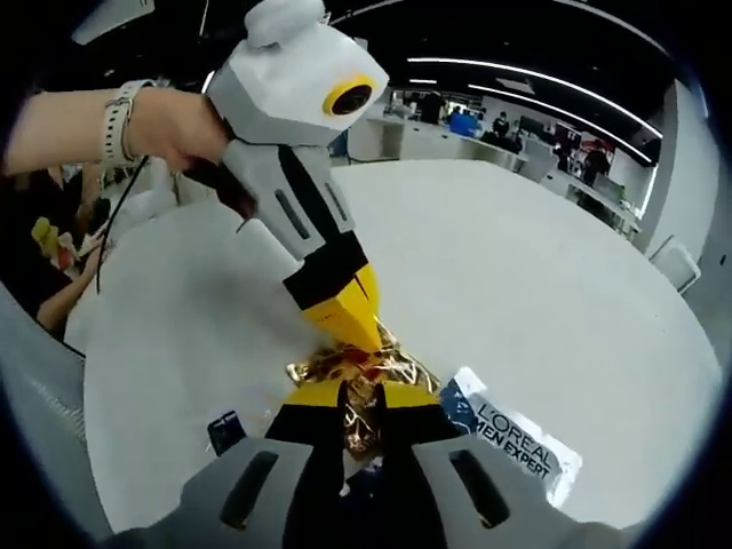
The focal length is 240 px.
Compute the depth of the surface at (418, 327) in camera coordinates. A rough figure will do. Reply in plain English. Answer: The camera sees the surface at (418, 327) at a depth of 16 cm.
Please estimate how far the surface at (539, 195) lies from the crumpled gold foil packet at (364, 375). A rough figure will do. Reply in plain English. Answer: The actual distance between the surface at (539, 195) and the crumpled gold foil packet at (364, 375) is close to 74 cm.
From the camera's point of view, which is nearer: the surface at (406, 324) or the crumpled gold foil packet at (364, 375)? Reply in plain English. Answer: Looking at the surface at (406, 324) and the crumpled gold foil packet at (364, 375), the camera sits closer to the crumpled gold foil packet at (364, 375).
Tell me the distance from the viewpoint to the surface at (535, 167). A rough figure will do. Reply in plain English. Answer: In this image, the depth of the surface at (535, 167) is roughly 142 cm.
Estimate how far from the lens the surface at (531, 373) is. A rough figure will do. Reply in plain English. Answer: The depth of the surface at (531, 373) is 13 cm.
Which has more distance from the camera: the surface at (341, 291) or the surface at (539, 195)? Reply in plain English. Answer: Of the surface at (539, 195) and the surface at (341, 291), the one sitting further away is the surface at (539, 195).
Guess how far the surface at (318, 316) is from the lens. A rough figure will do. Reply in plain English. Answer: The camera is separated from the surface at (318, 316) by 11 cm.
how far between the surface at (535, 167) and the surface at (418, 327)
A rough figure will do. Reply in plain English. Answer: In the real scene, the surface at (535, 167) and the surface at (418, 327) are separated by 205 cm, point to point.
